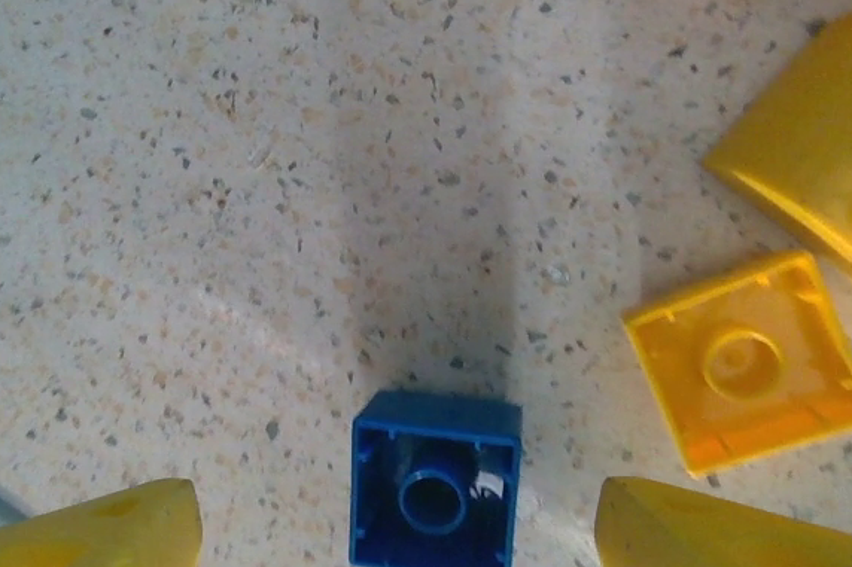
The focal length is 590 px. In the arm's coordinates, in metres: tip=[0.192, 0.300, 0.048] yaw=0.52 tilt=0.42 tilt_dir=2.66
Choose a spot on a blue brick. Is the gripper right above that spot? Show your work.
Blue brick: at (434, 488)
Where the gripper would land: (419, 461)
Offset right in the picture ≈ 0.002 m
Offset up in the picture ≈ -0.008 m
Picture right, in the arm's axes = (cos(yaw), sin(yaw)) = (cos(0.52), sin(0.52)) = (0.868, 0.497)
Picture up, in the arm's axes = (-sin(yaw), cos(yaw)) = (-0.497, 0.868)
Move = offset right · picture right + offset up · picture up = 0.002 · (0.868, 0.497) + (-0.008) · (-0.497, 0.868) = (0.006, -0.006) m
New position = tip + move = (0.192, 0.300) + (0.006, -0.006) = (0.198, 0.294) m
Distance to move = √(0.006² + (-0.006)²) = 0.008 m
Lined up (within 0.02 m)? 0.008 < 0.02, so yes
